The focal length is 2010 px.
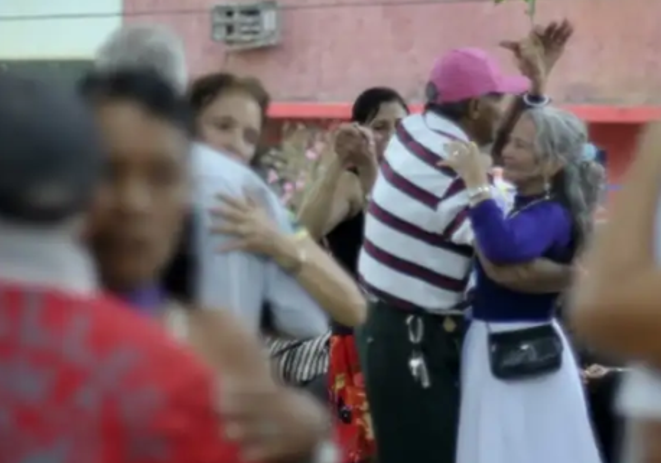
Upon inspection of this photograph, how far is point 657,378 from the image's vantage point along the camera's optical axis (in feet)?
8.21

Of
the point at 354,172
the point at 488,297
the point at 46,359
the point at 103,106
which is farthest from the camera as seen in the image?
the point at 354,172

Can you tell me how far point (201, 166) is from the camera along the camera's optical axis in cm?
412

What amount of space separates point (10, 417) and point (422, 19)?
22544mm

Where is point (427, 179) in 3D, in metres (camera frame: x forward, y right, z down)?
(5.80, 0.28, -0.15)

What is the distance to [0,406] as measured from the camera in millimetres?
2205

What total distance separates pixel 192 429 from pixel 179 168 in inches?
24.7

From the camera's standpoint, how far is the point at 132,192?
9.01 feet

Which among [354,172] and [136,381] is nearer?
[136,381]

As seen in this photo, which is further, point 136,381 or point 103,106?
point 103,106

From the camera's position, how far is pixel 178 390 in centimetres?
226

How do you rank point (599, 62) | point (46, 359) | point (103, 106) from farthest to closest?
point (599, 62) → point (103, 106) → point (46, 359)

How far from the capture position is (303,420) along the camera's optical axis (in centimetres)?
257

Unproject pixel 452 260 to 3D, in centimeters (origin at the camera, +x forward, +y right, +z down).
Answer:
(586, 36, 8)

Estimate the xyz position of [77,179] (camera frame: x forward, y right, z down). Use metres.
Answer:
(2.31, -0.29, -0.06)

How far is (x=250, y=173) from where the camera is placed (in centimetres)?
422

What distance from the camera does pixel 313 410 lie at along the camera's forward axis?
2.64 metres

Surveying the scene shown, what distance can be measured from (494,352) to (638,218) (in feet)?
11.0

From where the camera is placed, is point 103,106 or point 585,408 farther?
point 585,408

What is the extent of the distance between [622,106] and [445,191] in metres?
18.4

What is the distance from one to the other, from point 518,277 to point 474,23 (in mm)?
18768

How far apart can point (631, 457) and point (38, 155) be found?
93 centimetres

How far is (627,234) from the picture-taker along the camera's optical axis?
8.34 ft
